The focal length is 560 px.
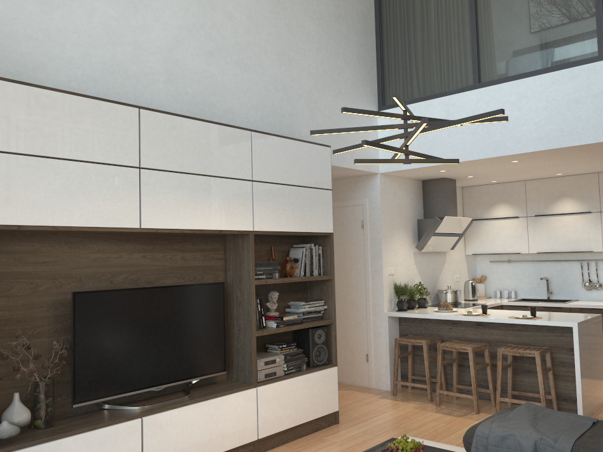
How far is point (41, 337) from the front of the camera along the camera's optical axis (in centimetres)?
340

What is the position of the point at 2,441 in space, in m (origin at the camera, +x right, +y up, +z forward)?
(-1.58, -1.13, 2.96)

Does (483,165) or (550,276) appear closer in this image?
(483,165)

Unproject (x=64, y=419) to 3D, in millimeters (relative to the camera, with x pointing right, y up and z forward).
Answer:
(-1448, -1185, 3438)

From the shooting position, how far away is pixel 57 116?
3213 millimetres

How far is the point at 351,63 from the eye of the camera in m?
6.05

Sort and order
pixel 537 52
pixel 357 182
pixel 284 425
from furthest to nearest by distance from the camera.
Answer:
pixel 357 182 → pixel 537 52 → pixel 284 425

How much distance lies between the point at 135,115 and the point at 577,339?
161 inches

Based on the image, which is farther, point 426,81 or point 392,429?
point 426,81

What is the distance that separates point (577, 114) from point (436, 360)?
9.32 feet

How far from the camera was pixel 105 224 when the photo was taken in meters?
3.40

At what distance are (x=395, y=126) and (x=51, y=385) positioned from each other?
250 cm

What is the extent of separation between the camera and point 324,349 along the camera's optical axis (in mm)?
4977

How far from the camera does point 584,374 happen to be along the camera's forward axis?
16.4ft

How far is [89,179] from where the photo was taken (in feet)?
11.0

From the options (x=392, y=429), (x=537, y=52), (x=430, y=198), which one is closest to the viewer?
(x=392, y=429)

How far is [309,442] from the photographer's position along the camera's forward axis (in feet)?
14.9

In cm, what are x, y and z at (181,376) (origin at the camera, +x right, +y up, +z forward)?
(-85, -107, 400)

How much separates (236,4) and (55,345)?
3.14 m

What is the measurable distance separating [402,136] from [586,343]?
3190 mm

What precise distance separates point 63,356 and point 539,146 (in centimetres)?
432

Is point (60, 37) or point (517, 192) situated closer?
point (60, 37)

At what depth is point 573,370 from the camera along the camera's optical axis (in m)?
5.18
